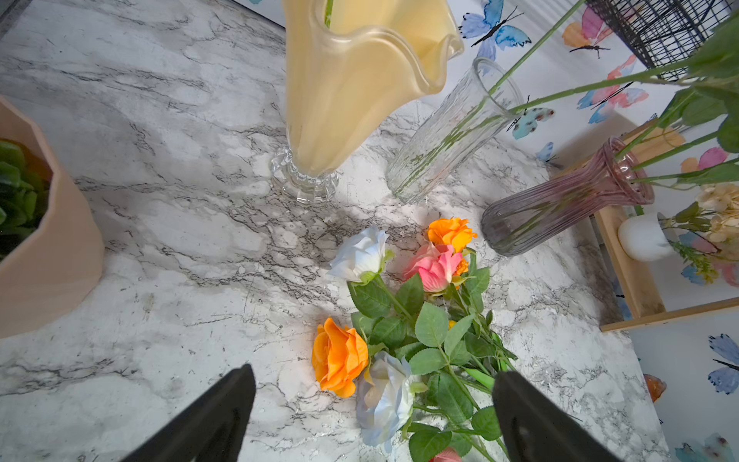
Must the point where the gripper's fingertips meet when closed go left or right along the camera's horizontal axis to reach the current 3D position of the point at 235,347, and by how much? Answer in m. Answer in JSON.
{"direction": "left", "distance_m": 0.135}

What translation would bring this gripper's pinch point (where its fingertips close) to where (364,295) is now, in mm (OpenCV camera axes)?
(-10, 16, 209)

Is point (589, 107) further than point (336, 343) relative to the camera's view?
Yes

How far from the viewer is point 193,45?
343 millimetres

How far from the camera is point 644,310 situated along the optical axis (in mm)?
519

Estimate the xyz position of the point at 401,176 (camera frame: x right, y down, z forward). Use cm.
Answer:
(4.3, -8.3, 39.0)

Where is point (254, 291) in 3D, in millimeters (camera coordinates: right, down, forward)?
(-127, 56, 277)

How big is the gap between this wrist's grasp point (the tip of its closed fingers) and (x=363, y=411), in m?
0.20

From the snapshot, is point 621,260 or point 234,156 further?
point 621,260

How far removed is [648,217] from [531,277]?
11.84 inches

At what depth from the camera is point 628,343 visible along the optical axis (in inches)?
23.11

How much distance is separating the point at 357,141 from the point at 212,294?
20.3 centimetres

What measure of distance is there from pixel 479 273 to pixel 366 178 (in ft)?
0.73

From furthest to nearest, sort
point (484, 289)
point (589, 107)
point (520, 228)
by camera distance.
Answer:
point (589, 107)
point (520, 228)
point (484, 289)

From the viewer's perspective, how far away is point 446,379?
31.1 centimetres

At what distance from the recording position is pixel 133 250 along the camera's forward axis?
24.4 centimetres

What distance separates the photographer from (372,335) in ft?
1.00

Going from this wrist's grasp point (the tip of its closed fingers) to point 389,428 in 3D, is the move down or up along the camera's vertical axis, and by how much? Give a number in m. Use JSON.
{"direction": "down", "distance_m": 0.122}

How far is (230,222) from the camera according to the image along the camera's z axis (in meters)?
0.29

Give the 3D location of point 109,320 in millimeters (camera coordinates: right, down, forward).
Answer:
(-227, 68, 222)

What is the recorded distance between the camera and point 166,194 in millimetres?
271

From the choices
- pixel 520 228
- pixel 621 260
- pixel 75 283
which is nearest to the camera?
pixel 75 283

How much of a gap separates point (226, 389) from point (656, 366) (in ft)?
2.93

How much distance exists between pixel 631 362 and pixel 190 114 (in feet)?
3.01

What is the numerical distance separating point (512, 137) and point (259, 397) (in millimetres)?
727

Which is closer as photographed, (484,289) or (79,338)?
(79,338)

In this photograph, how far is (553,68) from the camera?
1.695 feet
